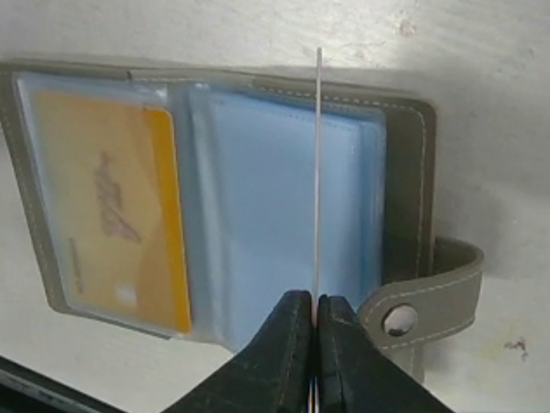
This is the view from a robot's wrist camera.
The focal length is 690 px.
Taking depth into account, point (133, 148) and point (343, 155) are 3.0 inches apart.
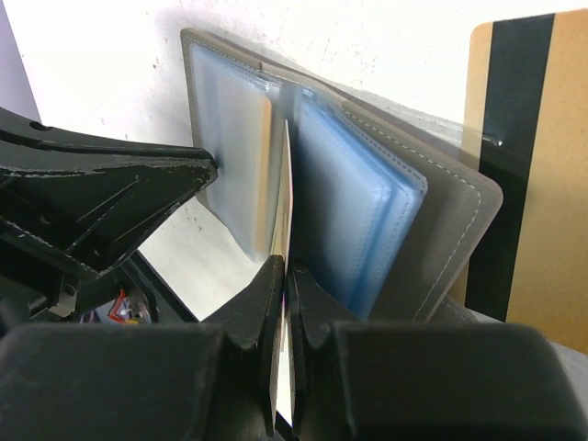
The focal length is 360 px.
Taking depth into account, point (508, 163) and point (527, 301) are 1.6 inches apart.
